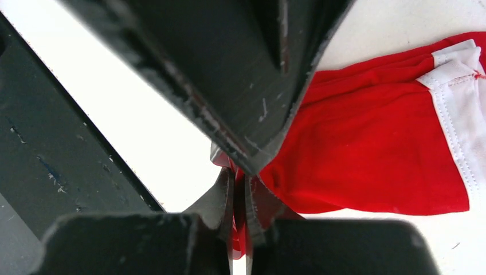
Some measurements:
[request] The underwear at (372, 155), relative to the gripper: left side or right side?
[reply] Right, as far as I can tell.
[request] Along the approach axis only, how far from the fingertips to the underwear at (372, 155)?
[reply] About 1.6 centimetres along the axis.
